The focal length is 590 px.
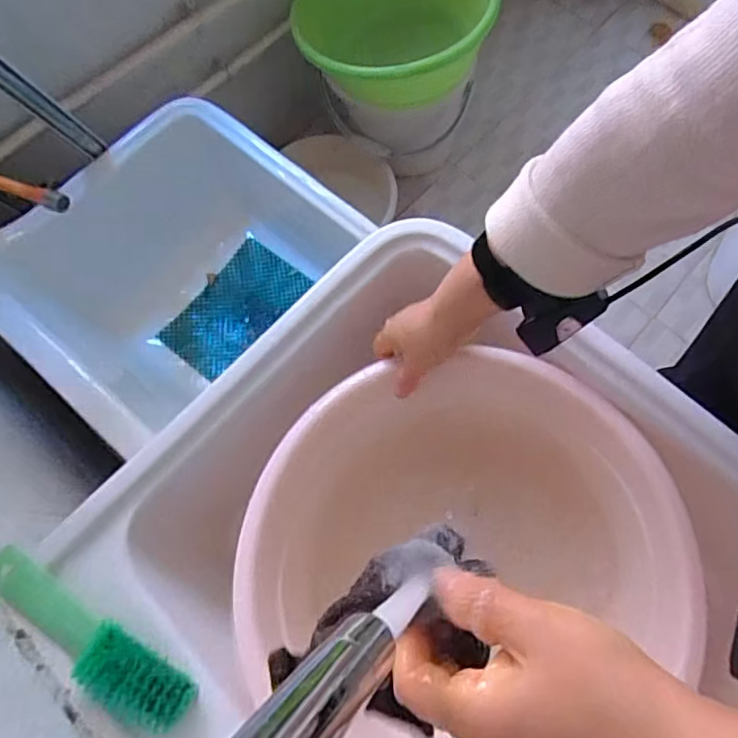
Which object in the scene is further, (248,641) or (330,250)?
(330,250)

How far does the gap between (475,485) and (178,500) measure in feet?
0.917

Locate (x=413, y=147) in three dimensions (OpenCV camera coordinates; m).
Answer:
(0.100, -0.498, 1.260)

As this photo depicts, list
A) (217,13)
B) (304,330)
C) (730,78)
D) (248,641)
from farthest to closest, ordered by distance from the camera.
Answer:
1. (217,13)
2. (304,330)
3. (248,641)
4. (730,78)

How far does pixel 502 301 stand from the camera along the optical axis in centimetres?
41.5

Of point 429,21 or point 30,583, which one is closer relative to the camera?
point 30,583

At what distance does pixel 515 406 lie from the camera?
0.586 meters

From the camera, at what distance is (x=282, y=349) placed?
0.547 meters

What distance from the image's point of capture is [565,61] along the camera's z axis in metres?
1.507

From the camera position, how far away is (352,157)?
52.67 inches

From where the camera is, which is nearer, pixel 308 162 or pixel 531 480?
pixel 531 480

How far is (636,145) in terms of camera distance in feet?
0.920

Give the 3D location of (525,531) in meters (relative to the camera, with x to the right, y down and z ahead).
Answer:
(0.156, 0.158, 0.588)

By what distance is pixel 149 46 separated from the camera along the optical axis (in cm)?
105.2

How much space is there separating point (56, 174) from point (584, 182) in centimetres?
101.6

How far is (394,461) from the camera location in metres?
0.610

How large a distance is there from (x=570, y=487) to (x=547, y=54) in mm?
1409

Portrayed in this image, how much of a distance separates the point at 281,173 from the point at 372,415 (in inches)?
18.70

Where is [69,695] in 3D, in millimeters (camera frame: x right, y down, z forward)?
(-208, 228, 484)

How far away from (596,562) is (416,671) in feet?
1.180

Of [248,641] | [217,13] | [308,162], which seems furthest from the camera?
[308,162]

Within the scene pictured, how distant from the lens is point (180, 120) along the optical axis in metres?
0.899

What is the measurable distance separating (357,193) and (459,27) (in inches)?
16.77
